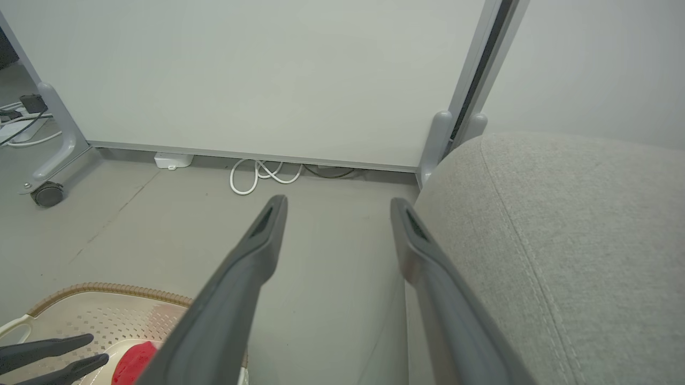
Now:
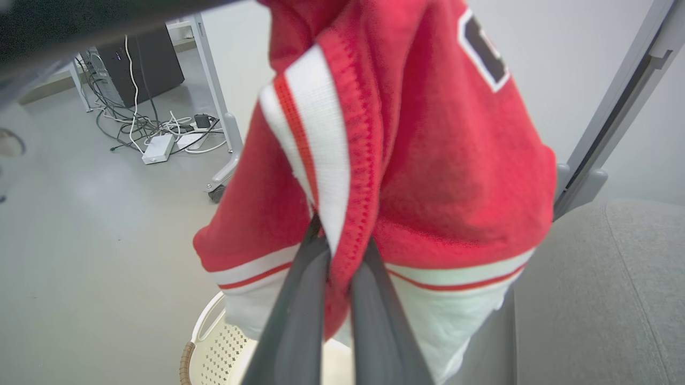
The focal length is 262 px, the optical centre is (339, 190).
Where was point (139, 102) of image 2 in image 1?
out of view
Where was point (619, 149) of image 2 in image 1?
[495, 90]
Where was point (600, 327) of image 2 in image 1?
[480, 289]
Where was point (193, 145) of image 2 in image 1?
[20, 136]
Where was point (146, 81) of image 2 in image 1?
out of view
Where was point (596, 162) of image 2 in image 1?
[476, 106]
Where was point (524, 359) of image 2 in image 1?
[412, 334]
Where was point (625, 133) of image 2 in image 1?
[499, 72]
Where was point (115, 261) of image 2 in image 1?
out of view
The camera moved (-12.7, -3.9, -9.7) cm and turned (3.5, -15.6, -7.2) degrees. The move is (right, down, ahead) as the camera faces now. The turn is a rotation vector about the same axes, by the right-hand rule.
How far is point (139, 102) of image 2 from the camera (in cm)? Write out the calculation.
Match in image 1: out of view, so can't triangulate
Depth by eye ≈ 160.0 cm
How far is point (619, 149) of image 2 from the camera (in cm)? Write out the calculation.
Match in image 1: (495, 90)
Lens distortion: too large to triangulate
Depth by eye ≈ 54.1 cm
